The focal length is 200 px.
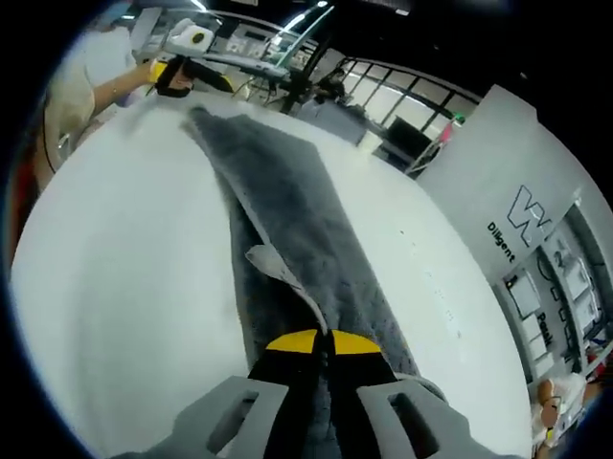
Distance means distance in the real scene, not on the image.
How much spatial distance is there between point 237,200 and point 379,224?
0.248 metres

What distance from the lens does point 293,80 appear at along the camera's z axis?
49.5 cm

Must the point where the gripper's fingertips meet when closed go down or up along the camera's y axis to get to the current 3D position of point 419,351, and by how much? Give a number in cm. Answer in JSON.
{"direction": "down", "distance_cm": 8.0}

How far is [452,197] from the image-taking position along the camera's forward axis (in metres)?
2.089

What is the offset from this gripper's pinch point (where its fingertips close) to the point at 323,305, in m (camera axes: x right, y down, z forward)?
(-0.006, 0.004, 0.044)

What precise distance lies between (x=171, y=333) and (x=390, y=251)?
30.0cm

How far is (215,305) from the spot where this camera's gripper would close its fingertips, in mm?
84

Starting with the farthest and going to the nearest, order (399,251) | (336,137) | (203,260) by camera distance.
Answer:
(336,137) → (399,251) → (203,260)

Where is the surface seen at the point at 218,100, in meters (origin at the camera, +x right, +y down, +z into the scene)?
(-0.266, -0.374, 0.409)

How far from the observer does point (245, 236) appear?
17.8 cm

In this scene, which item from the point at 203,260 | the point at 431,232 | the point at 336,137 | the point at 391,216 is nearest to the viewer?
the point at 203,260

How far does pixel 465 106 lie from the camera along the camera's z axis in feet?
7.184

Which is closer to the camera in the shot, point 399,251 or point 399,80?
point 399,251

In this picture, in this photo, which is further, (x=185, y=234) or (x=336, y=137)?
(x=336, y=137)

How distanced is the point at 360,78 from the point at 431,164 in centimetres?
395.3

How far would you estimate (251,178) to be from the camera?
9.31 inches

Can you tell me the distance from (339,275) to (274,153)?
0.230 m

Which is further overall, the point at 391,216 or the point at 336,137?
the point at 336,137

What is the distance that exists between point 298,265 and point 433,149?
268.0 centimetres

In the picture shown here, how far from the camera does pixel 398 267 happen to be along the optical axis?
0.290m

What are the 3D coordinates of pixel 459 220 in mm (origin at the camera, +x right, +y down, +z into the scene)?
(1755, -220, 2055)

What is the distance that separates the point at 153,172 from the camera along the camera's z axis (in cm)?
16.5

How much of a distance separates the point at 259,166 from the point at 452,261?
527mm

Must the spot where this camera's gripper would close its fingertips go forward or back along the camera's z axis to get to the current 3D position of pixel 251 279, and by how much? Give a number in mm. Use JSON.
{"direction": "forward", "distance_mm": 26}

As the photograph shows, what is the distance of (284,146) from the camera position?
35.7cm

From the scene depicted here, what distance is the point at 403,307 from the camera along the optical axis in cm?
23.4

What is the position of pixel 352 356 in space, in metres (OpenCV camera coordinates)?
(0.016, 0.054, 0.080)
